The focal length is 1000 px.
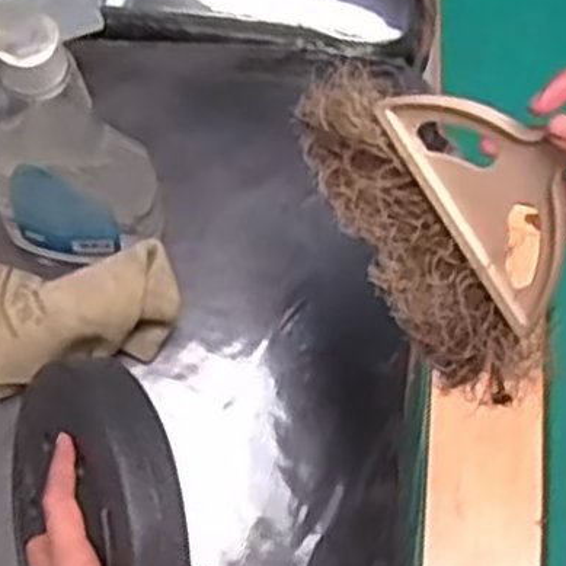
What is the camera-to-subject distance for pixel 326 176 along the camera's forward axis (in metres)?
0.526

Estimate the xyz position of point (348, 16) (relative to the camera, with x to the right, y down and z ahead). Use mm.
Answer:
(54, -225, 894)

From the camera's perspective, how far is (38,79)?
475 mm

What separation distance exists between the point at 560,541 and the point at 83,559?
37.52 inches

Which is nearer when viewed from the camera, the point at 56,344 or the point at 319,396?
the point at 56,344

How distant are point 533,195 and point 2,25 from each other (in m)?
0.251

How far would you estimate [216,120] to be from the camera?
2.251 feet

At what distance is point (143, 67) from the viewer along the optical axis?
714mm

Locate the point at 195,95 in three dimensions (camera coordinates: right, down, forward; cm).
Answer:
(-6.1, -12.8, 70.4)

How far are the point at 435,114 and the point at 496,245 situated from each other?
68 millimetres

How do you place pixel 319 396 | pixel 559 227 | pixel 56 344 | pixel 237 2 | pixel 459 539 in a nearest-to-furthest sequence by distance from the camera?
pixel 559 227 → pixel 56 344 → pixel 319 396 → pixel 237 2 → pixel 459 539

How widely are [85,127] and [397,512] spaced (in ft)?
1.000

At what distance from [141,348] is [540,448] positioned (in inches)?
30.28

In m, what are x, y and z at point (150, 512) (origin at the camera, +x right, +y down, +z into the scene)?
(-0.055, 0.095, 0.406)

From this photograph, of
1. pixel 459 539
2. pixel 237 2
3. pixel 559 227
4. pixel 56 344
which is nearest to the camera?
pixel 559 227

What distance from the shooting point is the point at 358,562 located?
60.8cm

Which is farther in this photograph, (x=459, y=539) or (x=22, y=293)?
(x=459, y=539)

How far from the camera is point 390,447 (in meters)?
0.640

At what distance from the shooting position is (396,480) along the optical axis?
2.092 ft

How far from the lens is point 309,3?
2.987ft

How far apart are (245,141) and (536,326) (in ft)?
0.821

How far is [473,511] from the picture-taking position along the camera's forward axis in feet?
4.016
